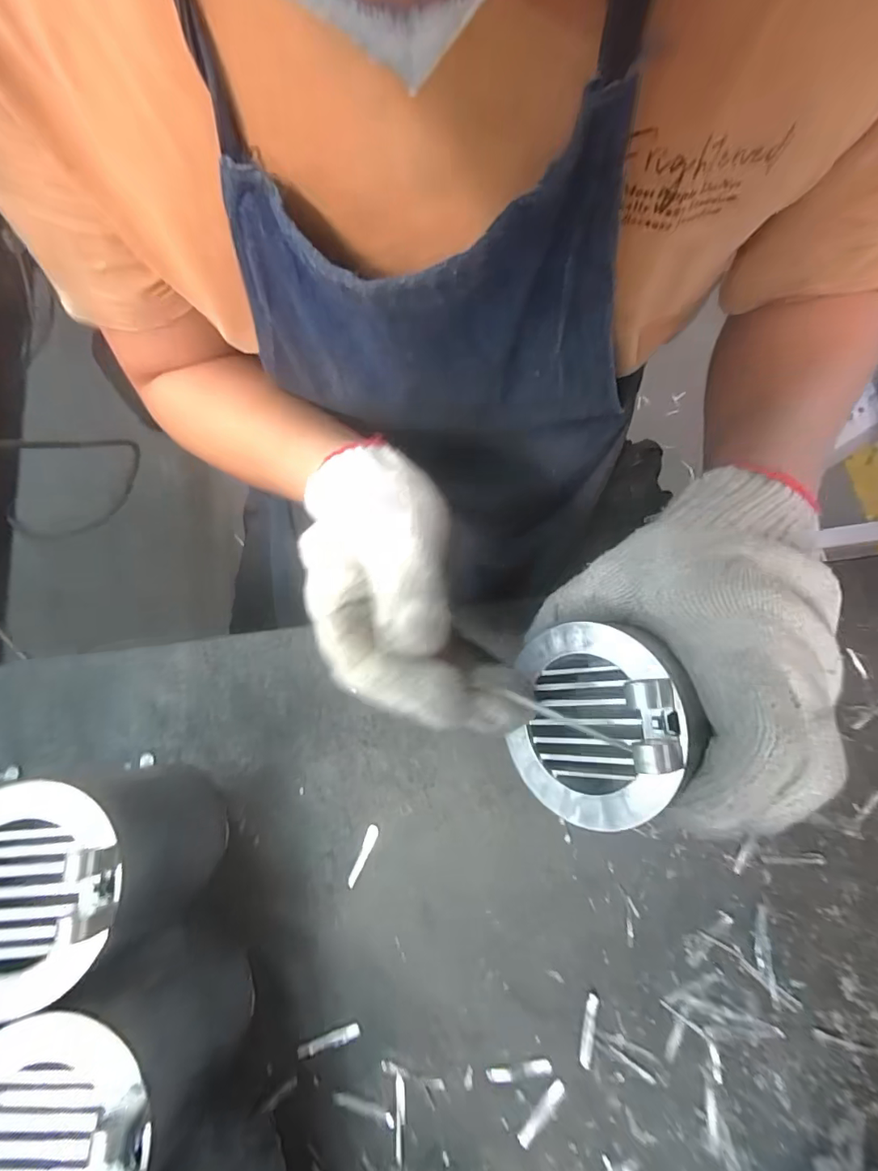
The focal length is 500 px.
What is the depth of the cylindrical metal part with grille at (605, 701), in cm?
22.1
